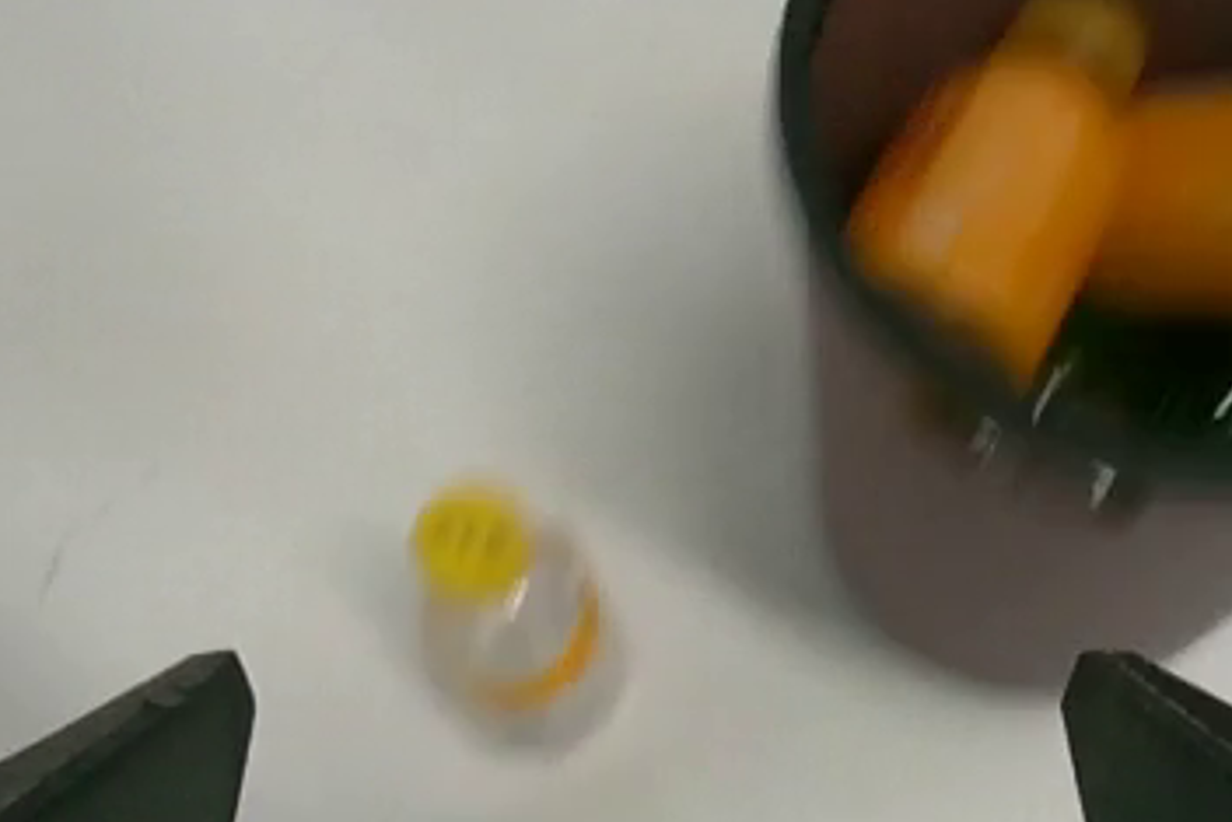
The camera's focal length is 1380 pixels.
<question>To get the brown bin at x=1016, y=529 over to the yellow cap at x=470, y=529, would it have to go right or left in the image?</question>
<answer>left</answer>
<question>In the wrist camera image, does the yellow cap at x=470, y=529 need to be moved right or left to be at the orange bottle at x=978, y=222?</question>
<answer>right</answer>
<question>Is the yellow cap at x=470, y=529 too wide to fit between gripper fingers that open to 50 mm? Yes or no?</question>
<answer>no</answer>
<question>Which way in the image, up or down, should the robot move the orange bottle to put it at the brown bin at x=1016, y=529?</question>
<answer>down</answer>
